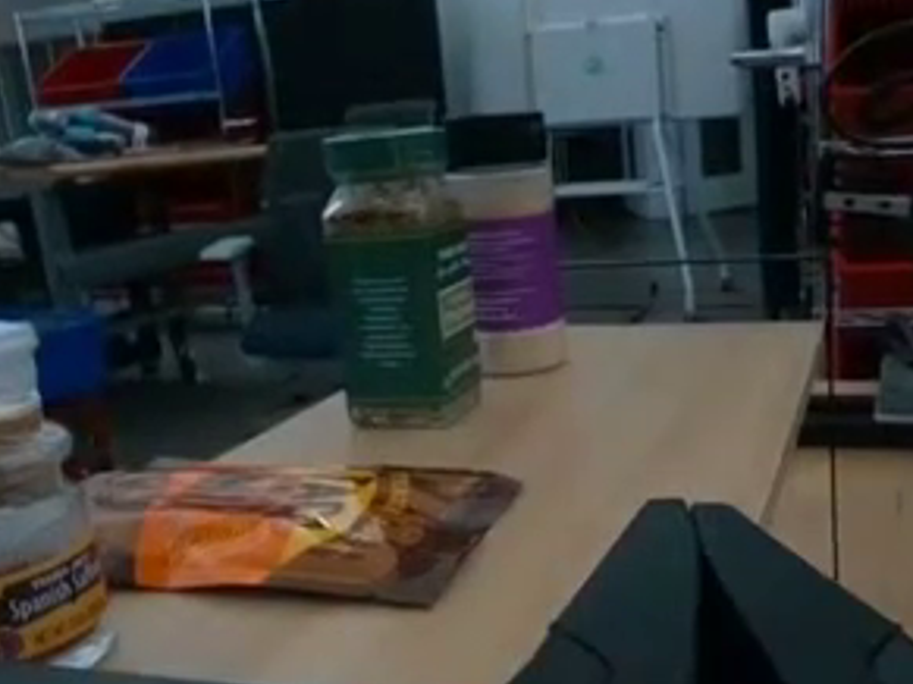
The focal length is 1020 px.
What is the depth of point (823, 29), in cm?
198.2
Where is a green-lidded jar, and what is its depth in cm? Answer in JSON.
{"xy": [396, 246], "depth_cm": 34.8}
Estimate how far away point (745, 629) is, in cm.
8.0
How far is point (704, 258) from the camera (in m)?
5.018
